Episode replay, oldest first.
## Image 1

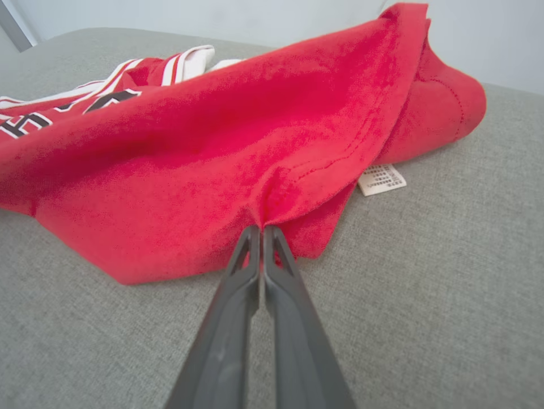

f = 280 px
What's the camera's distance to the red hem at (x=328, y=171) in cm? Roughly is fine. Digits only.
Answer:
12
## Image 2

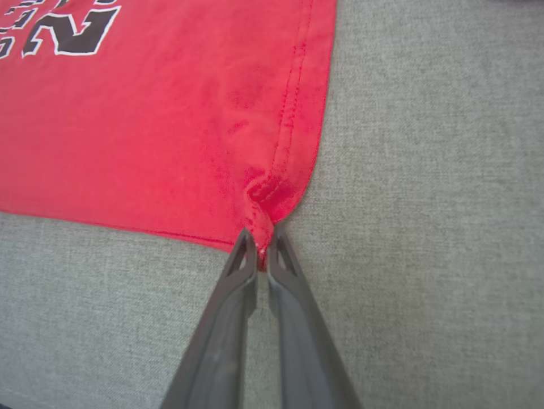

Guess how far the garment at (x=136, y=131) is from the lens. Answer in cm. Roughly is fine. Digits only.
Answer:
13
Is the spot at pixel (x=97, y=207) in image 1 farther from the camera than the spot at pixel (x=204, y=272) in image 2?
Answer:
Yes.
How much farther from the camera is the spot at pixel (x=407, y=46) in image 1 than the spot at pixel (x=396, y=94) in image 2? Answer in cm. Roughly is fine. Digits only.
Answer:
3
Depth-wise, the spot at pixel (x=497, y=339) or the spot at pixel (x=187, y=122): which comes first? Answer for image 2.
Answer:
spot at pixel (x=497, y=339)
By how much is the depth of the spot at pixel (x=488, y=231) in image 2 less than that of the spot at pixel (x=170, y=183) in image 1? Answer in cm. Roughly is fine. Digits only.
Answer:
6
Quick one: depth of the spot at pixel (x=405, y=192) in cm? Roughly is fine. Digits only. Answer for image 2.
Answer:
10
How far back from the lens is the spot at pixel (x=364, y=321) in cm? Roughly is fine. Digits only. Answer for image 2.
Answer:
9
